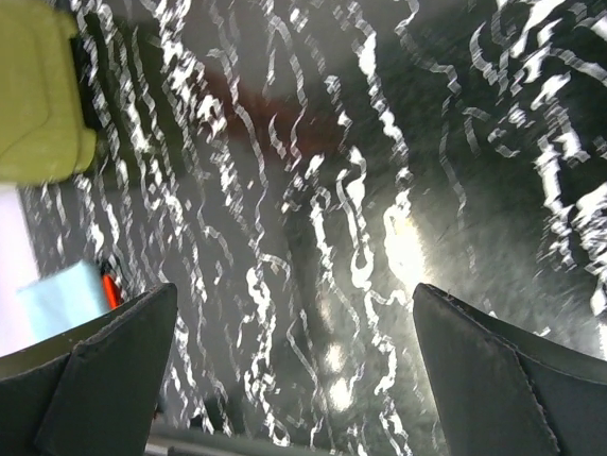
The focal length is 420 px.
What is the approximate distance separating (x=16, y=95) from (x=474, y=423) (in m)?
0.594

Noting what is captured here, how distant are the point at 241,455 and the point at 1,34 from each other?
0.583 metres

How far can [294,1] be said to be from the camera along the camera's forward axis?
1.220 ft

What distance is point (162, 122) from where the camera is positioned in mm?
496

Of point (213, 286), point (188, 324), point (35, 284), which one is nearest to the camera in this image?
point (213, 286)

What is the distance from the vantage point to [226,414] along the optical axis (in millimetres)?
510

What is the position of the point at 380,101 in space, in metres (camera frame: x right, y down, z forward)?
(0.062, -0.102, 0.340)

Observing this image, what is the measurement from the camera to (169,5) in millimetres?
461

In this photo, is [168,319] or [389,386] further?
[389,386]

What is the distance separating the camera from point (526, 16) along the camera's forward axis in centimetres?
27.5

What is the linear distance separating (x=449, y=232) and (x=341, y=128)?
5.00 inches

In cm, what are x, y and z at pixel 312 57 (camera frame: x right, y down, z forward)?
(0.8, -14.9, 36.9)

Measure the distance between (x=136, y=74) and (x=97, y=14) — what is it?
112 millimetres

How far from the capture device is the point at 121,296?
60.6cm

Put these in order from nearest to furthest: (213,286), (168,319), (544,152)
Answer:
(168,319), (544,152), (213,286)

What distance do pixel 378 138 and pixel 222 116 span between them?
181 mm

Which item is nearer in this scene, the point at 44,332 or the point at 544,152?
the point at 544,152

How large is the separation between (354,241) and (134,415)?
0.281 meters

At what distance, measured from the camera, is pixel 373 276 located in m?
0.366

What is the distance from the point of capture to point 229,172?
1.465ft

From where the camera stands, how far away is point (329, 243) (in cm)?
38.7

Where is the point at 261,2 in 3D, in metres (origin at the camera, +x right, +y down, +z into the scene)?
(-0.039, -0.210, 0.391)

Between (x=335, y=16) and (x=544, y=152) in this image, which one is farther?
(x=335, y=16)
